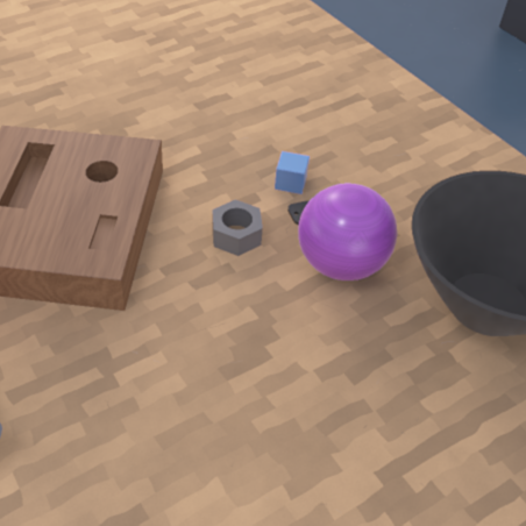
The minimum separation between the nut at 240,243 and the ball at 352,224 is 30 millimetres.
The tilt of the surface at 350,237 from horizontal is 51°.
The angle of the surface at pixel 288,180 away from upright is 0°.
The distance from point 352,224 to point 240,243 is 96 millimetres.
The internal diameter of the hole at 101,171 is 27 millimetres.
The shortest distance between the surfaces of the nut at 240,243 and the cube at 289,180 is 46 millimetres.
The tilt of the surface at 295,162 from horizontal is 0°.
